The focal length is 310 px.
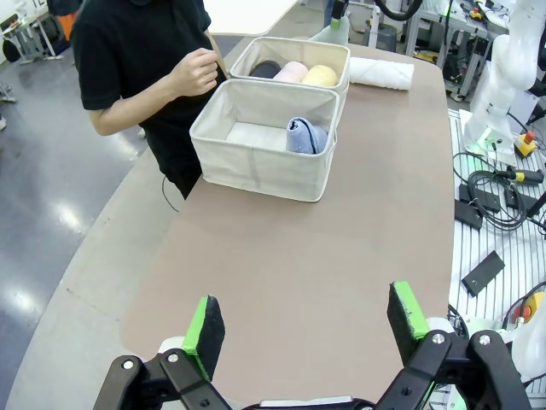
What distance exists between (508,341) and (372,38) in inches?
87.90

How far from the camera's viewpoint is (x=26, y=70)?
3280 millimetres

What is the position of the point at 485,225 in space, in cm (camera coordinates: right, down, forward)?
(62.6, 5.1, 76.1)

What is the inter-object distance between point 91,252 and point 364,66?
1.683 m

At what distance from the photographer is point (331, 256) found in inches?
23.32

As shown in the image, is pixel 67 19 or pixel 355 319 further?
pixel 67 19

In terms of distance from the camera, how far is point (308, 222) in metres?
0.637

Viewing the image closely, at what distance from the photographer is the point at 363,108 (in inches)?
32.58

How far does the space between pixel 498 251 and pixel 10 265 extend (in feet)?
8.626

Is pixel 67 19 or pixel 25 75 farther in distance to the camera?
pixel 25 75

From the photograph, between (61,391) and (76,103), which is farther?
(76,103)

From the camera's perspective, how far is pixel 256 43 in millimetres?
815

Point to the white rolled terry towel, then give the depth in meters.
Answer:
(381, 73), 0.830 meters

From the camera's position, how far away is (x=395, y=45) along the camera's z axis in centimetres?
219.9

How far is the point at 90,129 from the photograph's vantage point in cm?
223.4

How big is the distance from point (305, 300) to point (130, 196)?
1.587 metres

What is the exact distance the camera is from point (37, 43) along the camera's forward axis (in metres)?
3.086

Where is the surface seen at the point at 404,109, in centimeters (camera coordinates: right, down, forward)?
(38.9, -29.0, 82.1)
